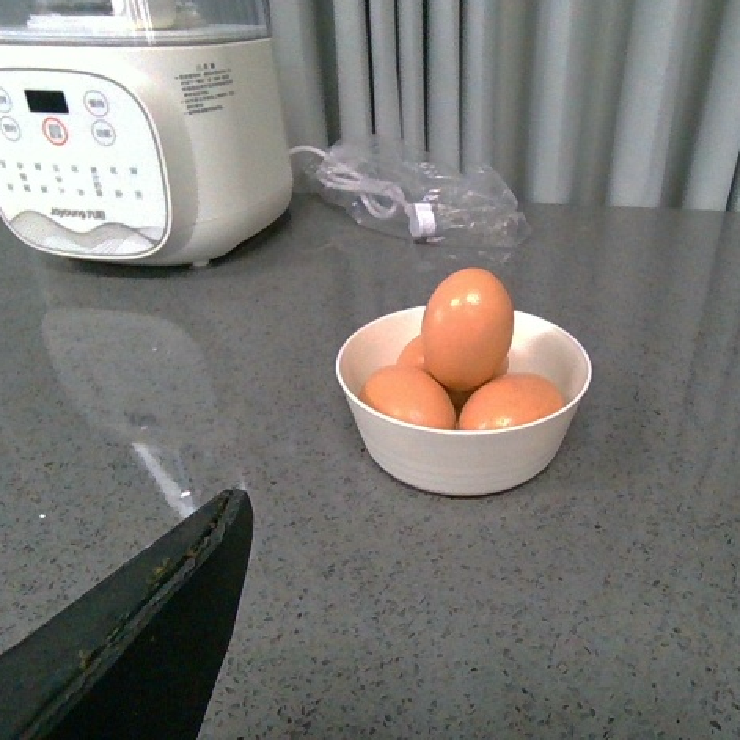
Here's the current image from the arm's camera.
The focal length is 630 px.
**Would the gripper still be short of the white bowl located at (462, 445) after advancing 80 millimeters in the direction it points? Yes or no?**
yes

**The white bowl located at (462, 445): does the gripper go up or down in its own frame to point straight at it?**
down

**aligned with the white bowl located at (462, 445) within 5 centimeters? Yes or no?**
no

